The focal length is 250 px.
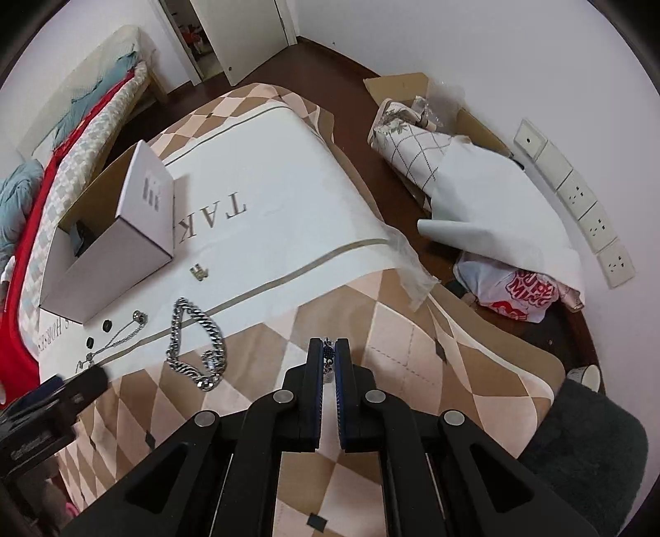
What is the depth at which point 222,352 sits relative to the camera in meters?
0.161

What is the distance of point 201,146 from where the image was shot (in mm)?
257

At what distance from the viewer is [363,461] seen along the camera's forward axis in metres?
0.123

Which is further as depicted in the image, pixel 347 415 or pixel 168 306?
pixel 168 306

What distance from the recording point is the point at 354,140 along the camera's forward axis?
84.1cm

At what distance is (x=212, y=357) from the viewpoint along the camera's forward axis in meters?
0.161

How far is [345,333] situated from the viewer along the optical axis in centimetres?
15.1

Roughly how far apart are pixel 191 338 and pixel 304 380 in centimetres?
12.7

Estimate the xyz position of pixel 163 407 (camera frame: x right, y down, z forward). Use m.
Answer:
(-0.130, 0.100, 0.152)

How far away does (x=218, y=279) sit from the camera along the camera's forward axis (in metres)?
0.182

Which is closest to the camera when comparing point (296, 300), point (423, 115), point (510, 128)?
point (296, 300)

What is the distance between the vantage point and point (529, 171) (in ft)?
1.484

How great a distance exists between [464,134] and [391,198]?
31.6 cm

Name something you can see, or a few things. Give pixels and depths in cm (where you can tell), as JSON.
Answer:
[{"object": "bed", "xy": [62, 141]}, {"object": "heavy curb chain", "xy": [196, 347]}, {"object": "white box", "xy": [107, 252]}, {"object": "desk", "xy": [474, 343], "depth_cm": 18.2}, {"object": "fine necklace", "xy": [120, 335]}]

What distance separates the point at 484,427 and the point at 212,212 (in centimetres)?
27.4

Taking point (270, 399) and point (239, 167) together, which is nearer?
point (270, 399)

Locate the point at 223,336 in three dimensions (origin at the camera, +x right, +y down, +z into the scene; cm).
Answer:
(-7.3, 3.9, 16.5)

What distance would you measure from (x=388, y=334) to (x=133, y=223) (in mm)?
196
